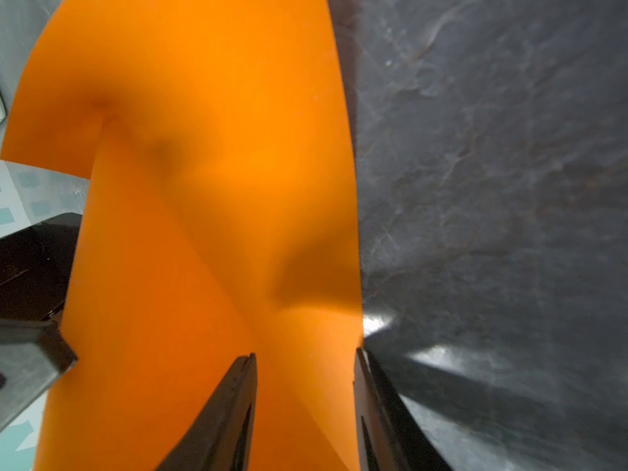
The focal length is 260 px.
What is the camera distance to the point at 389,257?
0.266ft

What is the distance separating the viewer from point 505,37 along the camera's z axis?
5.3 centimetres

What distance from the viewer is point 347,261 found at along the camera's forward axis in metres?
0.09

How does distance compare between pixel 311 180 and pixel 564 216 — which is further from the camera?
pixel 311 180

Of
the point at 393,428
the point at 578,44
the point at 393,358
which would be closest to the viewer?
the point at 578,44

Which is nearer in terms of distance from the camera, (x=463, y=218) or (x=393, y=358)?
(x=463, y=218)

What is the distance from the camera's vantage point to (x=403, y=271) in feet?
0.26

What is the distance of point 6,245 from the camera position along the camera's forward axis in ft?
0.45

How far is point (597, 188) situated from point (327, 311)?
7.5 centimetres

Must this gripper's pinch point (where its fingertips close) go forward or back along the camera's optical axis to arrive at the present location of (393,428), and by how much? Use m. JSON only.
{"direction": "back", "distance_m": 0.028}

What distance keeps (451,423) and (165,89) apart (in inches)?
5.38

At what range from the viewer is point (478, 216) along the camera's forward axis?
0.07m

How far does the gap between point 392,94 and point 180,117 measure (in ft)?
0.23

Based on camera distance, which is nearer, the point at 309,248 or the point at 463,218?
the point at 463,218

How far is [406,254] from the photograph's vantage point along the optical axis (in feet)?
0.26

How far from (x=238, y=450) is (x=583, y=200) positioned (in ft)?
0.34

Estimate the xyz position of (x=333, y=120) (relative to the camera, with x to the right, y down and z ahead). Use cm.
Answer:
(0.5, -3.0, 7.4)

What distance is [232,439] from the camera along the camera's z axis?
7.4 centimetres

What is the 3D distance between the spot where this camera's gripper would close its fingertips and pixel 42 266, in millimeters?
195

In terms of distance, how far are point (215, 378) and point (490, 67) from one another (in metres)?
0.13

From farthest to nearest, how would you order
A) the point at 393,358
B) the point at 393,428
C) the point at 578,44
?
the point at 393,358
the point at 393,428
the point at 578,44

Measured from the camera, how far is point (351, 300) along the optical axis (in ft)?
0.30

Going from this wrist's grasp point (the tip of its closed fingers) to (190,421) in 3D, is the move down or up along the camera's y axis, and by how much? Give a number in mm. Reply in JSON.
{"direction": "down", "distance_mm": 19}

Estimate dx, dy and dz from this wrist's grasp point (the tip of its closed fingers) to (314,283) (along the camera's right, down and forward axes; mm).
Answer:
(4, -32, 1)

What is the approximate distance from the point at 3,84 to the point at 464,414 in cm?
53.7

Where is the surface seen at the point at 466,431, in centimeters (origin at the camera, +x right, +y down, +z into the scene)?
(4.6, 5.6, 8.4)

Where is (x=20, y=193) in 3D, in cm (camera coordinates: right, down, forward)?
(-58.3, -7.7, 49.1)
